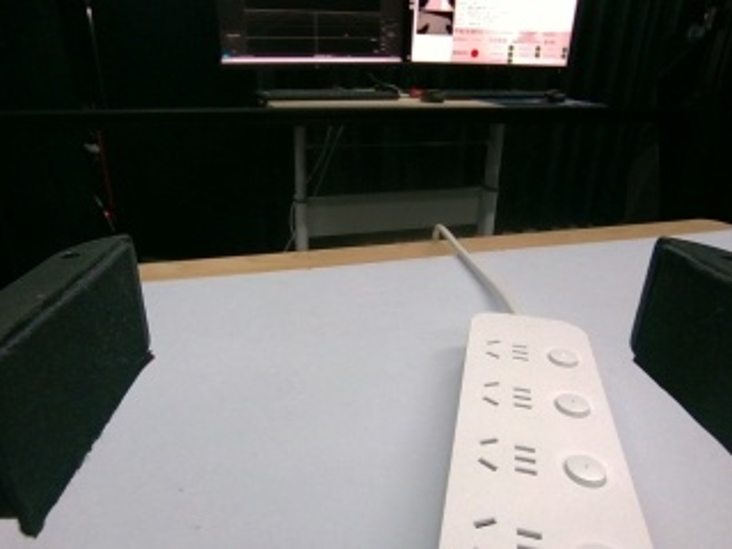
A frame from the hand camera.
**Question:** How far off is the surface at (488, 174) from whoever took this picture, in m?
**Answer:** 2.03

**Question:** is there a power strip here
Write 1 for yes and 0 for no.
**Answer:** 1

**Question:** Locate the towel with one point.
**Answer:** no towel visible

